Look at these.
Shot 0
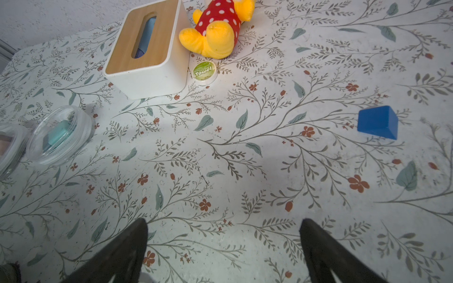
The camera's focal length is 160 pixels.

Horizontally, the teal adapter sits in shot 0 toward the left.
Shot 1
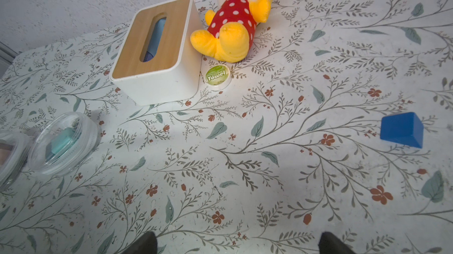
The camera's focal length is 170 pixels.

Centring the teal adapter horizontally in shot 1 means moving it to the right.
